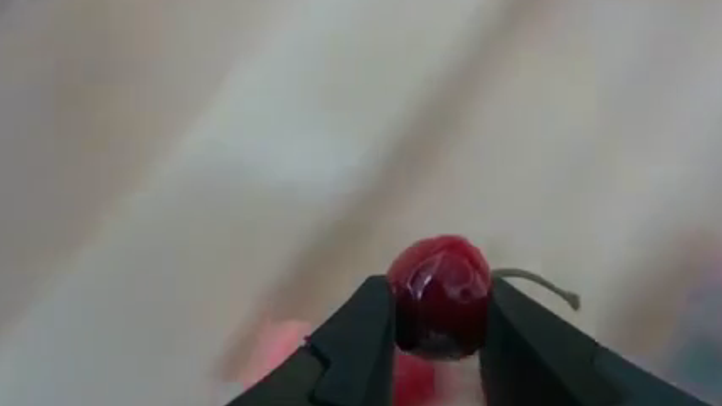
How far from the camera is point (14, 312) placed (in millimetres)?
132

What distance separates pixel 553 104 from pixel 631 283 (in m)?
0.076

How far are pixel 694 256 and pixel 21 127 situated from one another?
23.1 cm

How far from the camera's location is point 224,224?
14.8cm

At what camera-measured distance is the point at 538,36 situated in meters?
0.179

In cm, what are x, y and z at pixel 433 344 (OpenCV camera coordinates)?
(1.4, 2.7, 10.4)

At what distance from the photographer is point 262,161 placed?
0.150m

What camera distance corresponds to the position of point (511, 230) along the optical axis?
181 mm

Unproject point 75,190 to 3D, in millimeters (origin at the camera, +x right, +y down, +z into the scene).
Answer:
(-69, -3, 135)

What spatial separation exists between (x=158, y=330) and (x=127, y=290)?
0.043 feet

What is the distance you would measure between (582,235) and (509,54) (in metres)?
0.069

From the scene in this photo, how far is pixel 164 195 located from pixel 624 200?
0.158m

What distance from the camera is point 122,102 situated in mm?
137

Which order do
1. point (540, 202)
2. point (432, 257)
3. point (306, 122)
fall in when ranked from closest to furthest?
point (432, 257) → point (306, 122) → point (540, 202)

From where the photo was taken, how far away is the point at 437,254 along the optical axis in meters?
0.107

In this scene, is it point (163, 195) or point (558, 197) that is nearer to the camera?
point (163, 195)

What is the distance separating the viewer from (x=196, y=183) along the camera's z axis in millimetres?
145

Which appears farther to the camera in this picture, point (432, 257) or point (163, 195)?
point (163, 195)

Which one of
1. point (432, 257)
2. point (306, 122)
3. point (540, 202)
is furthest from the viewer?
point (540, 202)

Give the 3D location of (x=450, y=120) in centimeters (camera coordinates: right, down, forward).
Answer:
(2.8, -2.5, 17.0)

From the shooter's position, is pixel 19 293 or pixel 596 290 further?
pixel 596 290

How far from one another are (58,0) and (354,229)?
9.3 cm

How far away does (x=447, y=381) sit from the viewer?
0.176 meters
